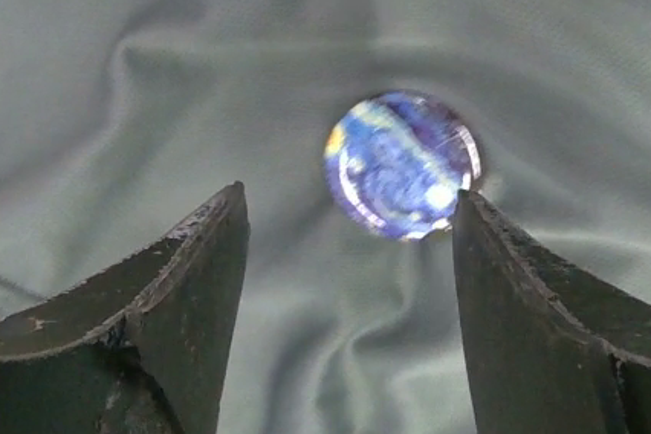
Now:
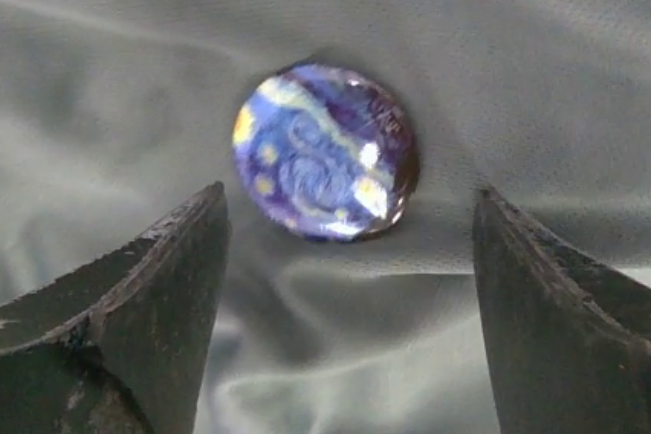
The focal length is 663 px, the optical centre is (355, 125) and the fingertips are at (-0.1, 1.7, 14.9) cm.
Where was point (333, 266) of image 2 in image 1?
[409, 263]
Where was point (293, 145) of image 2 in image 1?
[378, 158]
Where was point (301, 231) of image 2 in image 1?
[380, 230]
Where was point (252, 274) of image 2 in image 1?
[334, 269]
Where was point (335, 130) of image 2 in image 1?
[416, 147]
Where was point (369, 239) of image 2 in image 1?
[435, 238]
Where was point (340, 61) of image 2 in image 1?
[426, 91]
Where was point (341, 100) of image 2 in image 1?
[423, 122]
